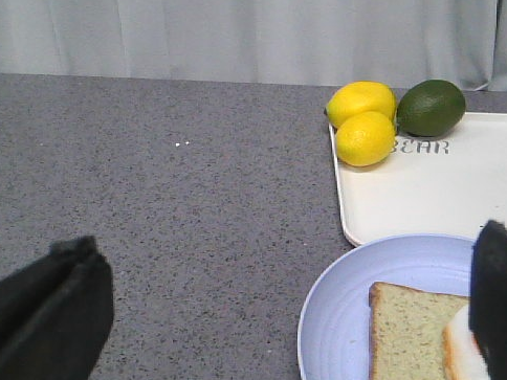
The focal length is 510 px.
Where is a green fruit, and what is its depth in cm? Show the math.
Position in the image: (433, 106)
Edges: (397, 108), (465, 108)
Span in pixels = 465 − 397 = 68 px
Physical span ≈ 7.9 cm
Depth = focal length × physical span ÷ span in pixels = 510 × 7.9 ÷ 68 = 59.2 cm
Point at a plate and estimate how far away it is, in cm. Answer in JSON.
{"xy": [433, 263], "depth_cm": 42.5}
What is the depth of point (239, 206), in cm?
50.2
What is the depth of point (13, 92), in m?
0.680
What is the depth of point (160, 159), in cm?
56.6
